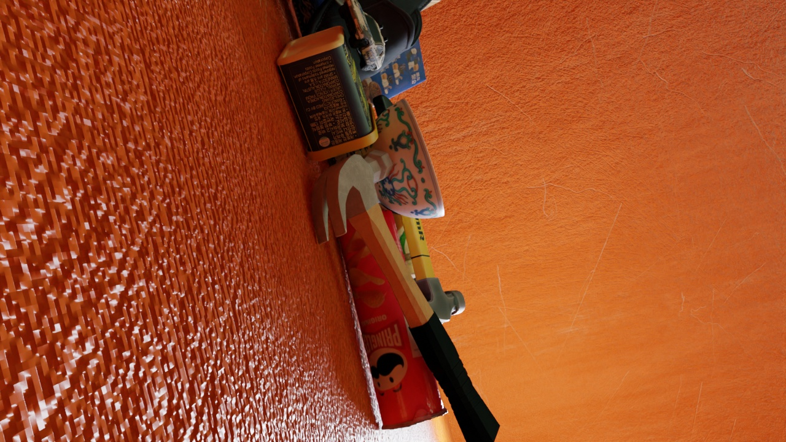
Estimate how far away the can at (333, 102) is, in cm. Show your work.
Edges: (308, 34), (348, 153)
Actual size across the line of sight: about 13.3 cm
Apparent size = sqrt((348 - 308)^2 + (153 - 34)^2) = 126 px
Focal length: about 560 px
Depth = focal length * actual size / apparent size = 560 * 13.3 / 126 = 59.1 cm
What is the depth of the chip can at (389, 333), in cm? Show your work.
Edges: (348, 225), (417, 423)
Actual size across the line of sight: about 23.3 cm
Apparent size = sqrt((417 - 348)^2 + (423 - 225)^2) = 210 px
Depth = focal length * actual size / apparent size = 560 * 23.3 / 210 = 62.1 cm
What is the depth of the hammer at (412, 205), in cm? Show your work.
Edges: (379, 95), (448, 321)
Actual size across the line of sight: about 31.9 cm
Apparent size = sqrt((448 - 379)^2 + (321 - 95)^2) = 236 px
Depth = focal length * actual size / apparent size = 560 * 31.9 / 236 = 75.7 cm
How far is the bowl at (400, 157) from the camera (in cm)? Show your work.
Edges: (378, 95), (420, 218)
Actual size across the line of sight: about 15.2 cm
Apparent size = sqrt((420 - 378)^2 + (218 - 95)^2) = 130 px
Depth = focal length * actual size / apparent size = 560 * 15.2 / 130 = 65.5 cm
